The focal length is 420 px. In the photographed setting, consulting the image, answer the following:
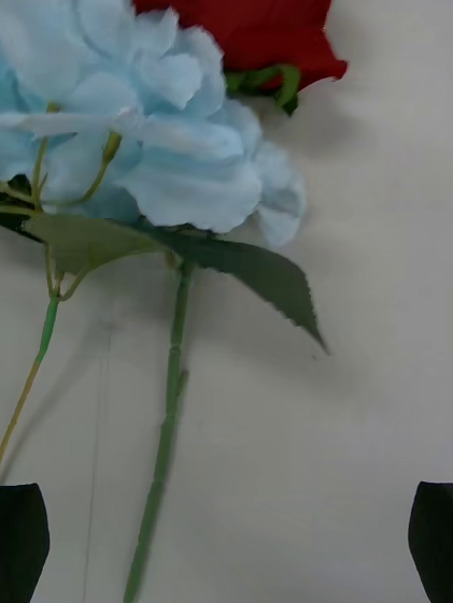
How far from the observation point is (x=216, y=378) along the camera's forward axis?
0.20 m

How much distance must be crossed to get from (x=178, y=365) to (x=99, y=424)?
0.168 ft

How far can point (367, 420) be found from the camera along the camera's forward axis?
19.2cm

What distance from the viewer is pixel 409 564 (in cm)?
19.2

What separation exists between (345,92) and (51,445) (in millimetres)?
222

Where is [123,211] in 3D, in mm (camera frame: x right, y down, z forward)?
(-40, -35, 161)

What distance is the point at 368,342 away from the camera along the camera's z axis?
7.52 inches

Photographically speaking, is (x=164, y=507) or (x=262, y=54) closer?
(x=262, y=54)

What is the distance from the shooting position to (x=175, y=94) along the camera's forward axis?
0.431ft

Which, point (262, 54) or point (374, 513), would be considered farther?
point (374, 513)

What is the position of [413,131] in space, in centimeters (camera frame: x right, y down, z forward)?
(8.3, -7.5, 18.5)

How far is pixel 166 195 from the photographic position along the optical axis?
0.14 metres

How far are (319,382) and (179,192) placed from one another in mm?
107

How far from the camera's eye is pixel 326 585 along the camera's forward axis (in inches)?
7.76

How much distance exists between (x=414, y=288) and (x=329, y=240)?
0.04 metres

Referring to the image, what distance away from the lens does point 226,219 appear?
15.1 centimetres

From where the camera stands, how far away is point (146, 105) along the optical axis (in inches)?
5.35

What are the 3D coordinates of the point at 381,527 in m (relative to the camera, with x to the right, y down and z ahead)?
(0.070, 0.102, 0.193)

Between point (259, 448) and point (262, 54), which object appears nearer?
point (262, 54)

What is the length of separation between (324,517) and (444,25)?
0.745ft

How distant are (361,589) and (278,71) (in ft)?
0.74
